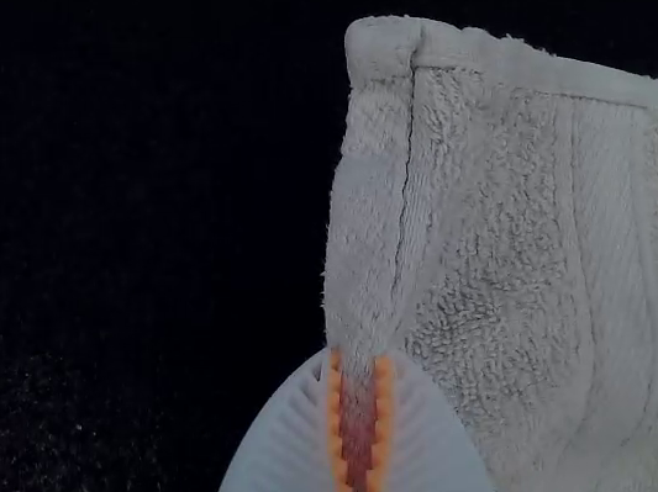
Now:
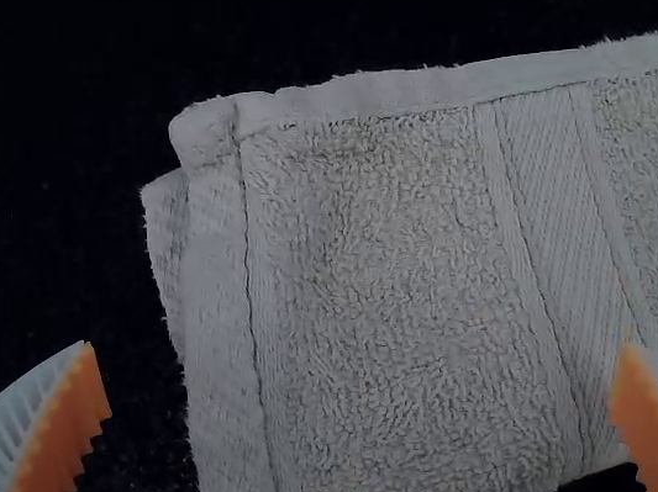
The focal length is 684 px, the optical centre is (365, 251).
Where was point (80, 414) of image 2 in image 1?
on the gripper
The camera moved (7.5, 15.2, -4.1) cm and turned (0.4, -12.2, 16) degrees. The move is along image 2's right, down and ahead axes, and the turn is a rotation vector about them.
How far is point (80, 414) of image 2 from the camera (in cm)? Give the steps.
Match in image 1: it moves with the camera, so can't triangulate
Estimated depth ≈ 10.2 cm
